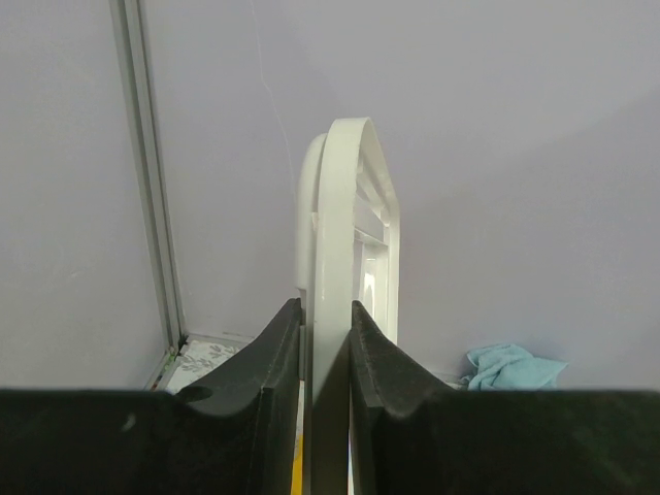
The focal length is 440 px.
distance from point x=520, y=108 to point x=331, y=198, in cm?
54.2cm or so.
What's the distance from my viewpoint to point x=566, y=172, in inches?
I'd say 23.9in.
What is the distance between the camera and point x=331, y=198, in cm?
11.9cm or so.
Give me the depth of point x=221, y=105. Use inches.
I'd say 24.4in.
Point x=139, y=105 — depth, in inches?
Looks like 24.2in.
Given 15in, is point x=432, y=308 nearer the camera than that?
No
